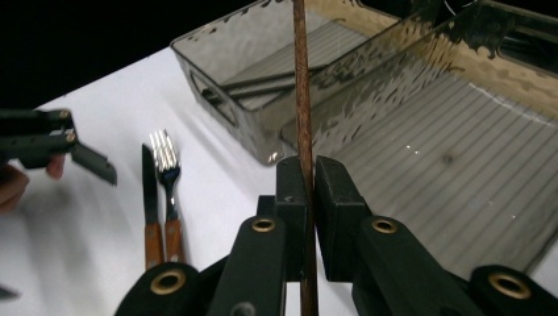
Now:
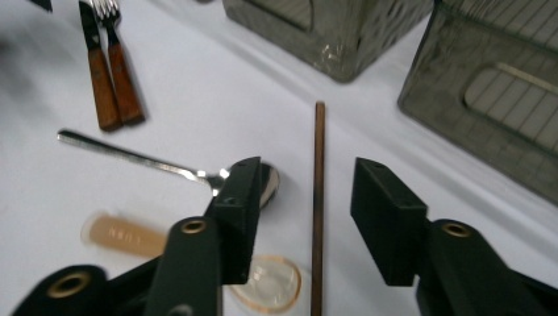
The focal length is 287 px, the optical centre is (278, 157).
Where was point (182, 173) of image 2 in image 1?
out of view
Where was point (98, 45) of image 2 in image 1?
[155, 217]
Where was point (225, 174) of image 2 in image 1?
out of view
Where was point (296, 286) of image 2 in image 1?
out of view
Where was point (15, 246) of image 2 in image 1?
out of view
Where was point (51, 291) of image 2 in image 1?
on the gripper
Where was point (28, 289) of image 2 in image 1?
out of view
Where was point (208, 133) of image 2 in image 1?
out of view
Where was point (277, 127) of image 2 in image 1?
out of view
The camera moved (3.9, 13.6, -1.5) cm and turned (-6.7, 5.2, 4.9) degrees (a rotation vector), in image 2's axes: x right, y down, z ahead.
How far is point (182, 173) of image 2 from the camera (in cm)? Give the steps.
Match in image 1: out of view, so can't triangulate
Depth: about 19.3 cm
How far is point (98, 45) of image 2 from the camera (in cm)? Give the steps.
Match in image 1: (155, 217)
Lens distortion: small
With the camera's turn undone = (155, 217) rotated by (6.7, -5.2, -4.9) degrees = (130, 196)
Disparity in y = 196 - 45 = 151 px
Pixels from centre = 196 - 157 = 39 px
Depth = (focal length * move down - pixels from centre * move ahead) / disparity = (287 * 13.6 - 39 * (-1.5)) / 151 = (3903.2 - (-58.5)) / 151 = 3961.7 / 151 = 26.2 cm
